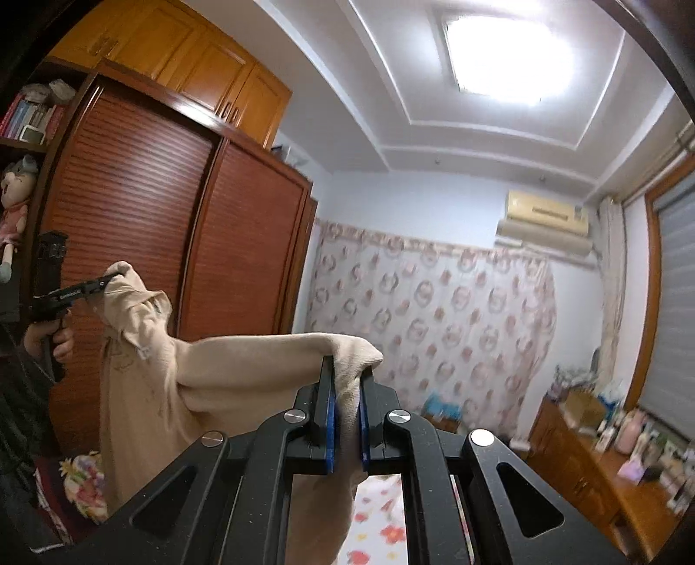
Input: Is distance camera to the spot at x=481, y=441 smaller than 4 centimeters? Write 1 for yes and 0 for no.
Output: 0
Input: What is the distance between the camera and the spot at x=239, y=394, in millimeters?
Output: The spot at x=239, y=394 sits about 130 millimeters away.
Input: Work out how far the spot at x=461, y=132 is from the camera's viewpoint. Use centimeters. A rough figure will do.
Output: Estimated at 170 centimeters.
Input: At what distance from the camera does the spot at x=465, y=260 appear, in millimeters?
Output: Close to 2070 millimeters.
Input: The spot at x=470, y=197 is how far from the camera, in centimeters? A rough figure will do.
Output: Maybe 205 centimeters.
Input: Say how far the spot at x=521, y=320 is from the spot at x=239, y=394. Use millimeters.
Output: I'd say 2304 millimeters.
